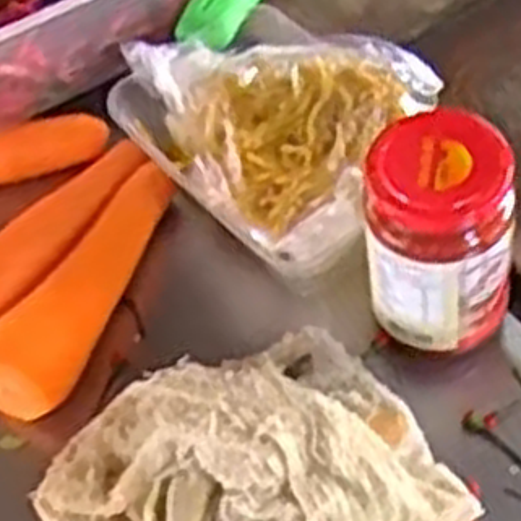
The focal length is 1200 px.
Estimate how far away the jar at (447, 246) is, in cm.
57.8
